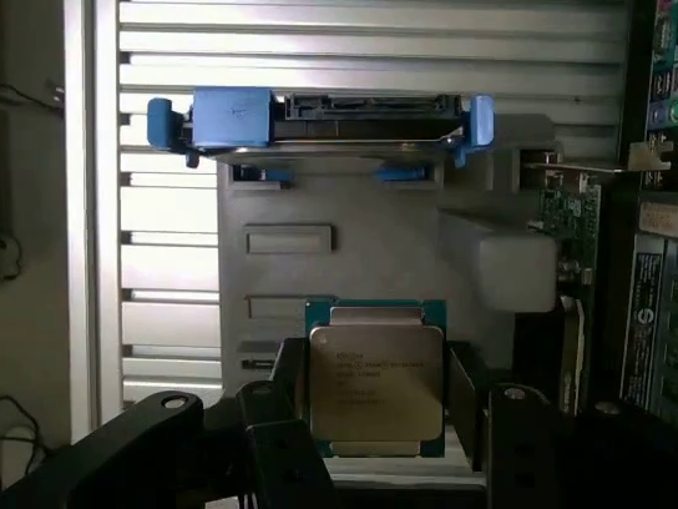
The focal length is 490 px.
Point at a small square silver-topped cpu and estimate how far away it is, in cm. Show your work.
Location: (375, 374)
Edges: (376, 324), (376, 441)
Span in the image = 441 − 324 = 117 px
Actual span ≈ 3.3 cm
Distance from the camera = focal length × actual span ÷ span in the image = 490 × 3.3 ÷ 117 = 13.8 cm
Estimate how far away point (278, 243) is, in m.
0.31
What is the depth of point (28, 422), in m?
1.21
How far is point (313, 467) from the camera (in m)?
0.07
